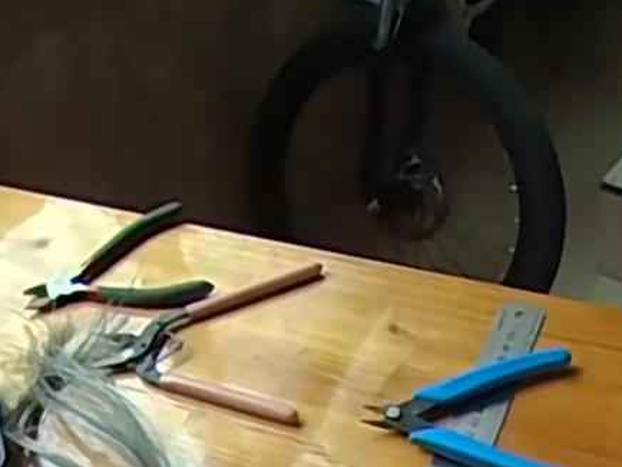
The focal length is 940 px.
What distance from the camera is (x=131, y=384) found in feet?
1.930

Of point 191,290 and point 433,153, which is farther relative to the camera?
point 433,153

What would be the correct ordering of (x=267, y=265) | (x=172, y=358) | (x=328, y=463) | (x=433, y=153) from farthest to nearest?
(x=433, y=153) > (x=267, y=265) > (x=172, y=358) > (x=328, y=463)

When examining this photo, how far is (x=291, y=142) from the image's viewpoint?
1576mm

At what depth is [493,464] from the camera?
0.490 meters

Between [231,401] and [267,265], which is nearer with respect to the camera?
[231,401]

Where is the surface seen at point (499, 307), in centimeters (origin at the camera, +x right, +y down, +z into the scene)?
(12.0, 4.7, 58.8)

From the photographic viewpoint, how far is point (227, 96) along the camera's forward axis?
1514mm

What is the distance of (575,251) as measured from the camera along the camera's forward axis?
1.529 m

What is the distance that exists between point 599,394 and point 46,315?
1.203 feet

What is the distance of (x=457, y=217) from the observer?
4.620 ft

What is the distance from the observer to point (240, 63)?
4.956 feet

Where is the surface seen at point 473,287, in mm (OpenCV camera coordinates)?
(106, 35, 604)

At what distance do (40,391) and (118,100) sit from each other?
35.86 inches

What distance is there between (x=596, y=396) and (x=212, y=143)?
1.081 meters

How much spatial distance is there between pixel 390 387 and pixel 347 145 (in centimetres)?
98.9

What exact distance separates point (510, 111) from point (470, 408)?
0.800 metres

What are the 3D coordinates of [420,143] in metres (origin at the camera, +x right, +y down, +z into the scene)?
(0.168, -0.137, 1.428)

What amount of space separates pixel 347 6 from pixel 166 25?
0.264 metres

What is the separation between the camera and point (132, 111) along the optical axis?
1453 mm

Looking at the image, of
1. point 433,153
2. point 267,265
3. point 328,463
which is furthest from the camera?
point 433,153

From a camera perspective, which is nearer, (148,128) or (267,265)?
(267,265)

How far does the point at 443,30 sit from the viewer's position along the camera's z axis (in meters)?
1.322
